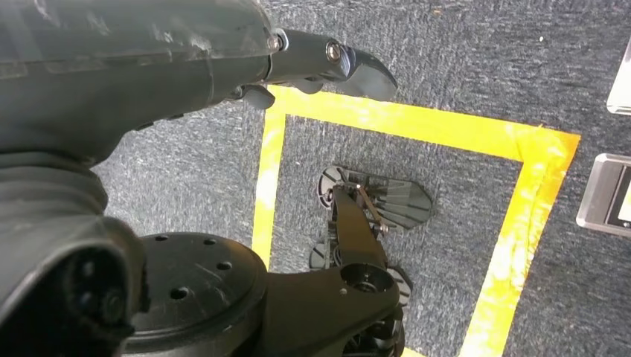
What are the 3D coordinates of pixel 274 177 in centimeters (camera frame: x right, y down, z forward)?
(-8.0, 0.3, 61.8)

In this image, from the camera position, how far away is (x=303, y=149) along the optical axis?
1.901 ft

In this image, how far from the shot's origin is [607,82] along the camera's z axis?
0.39 meters

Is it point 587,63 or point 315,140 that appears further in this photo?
point 315,140

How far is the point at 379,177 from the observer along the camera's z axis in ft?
1.69

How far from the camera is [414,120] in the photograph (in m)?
0.48

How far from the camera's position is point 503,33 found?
415 mm

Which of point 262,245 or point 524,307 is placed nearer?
point 524,307

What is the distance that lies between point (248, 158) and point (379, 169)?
26.7cm

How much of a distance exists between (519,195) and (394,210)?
6.78 inches

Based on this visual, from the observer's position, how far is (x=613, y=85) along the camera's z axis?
384 millimetres

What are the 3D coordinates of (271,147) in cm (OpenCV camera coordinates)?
(-8.5, -5.4, 61.1)

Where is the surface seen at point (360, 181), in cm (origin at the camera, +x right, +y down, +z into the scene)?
(7.2, 0.9, 53.0)

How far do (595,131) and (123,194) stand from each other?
96.7cm

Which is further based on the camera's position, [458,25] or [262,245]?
[262,245]

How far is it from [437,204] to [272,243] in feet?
1.07

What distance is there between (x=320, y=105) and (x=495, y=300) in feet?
1.34

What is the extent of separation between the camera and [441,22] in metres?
0.44

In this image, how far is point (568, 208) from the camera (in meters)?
0.42

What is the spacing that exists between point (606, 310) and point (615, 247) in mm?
89

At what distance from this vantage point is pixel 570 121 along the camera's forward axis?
40.5 cm
